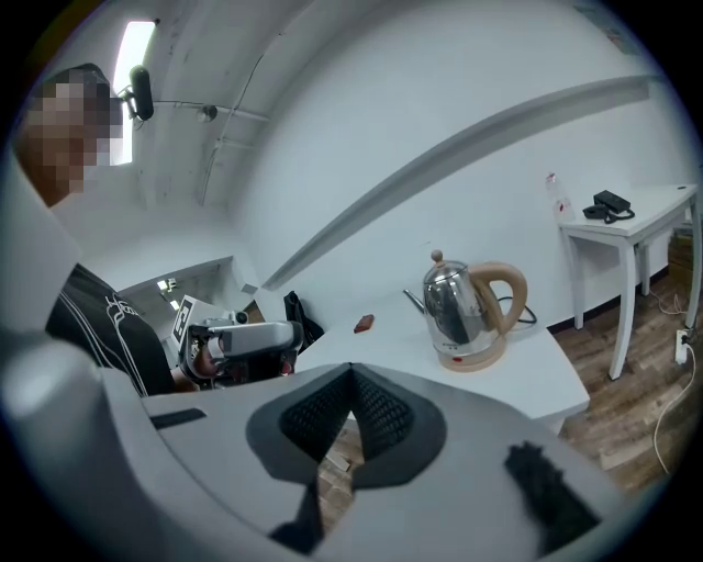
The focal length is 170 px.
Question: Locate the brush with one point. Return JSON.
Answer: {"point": null}

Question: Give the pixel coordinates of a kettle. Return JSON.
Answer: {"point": [464, 304]}

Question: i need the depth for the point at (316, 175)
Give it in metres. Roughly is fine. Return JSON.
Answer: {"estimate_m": 1.2}

